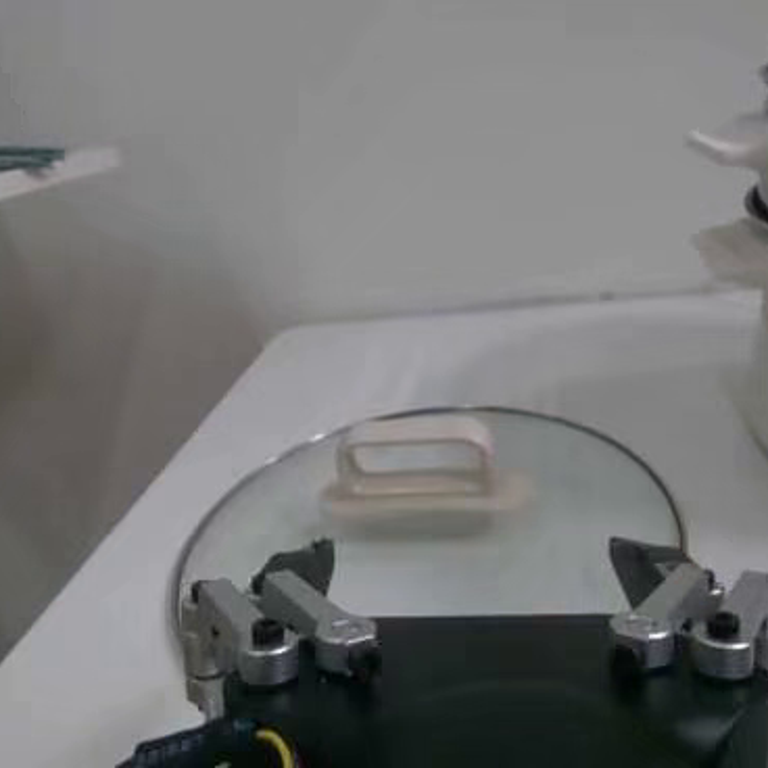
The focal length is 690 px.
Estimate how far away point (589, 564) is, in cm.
35.9
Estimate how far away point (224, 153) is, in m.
0.70
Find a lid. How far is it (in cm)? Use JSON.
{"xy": [489, 547], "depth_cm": 38.2}
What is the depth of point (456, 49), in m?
0.63
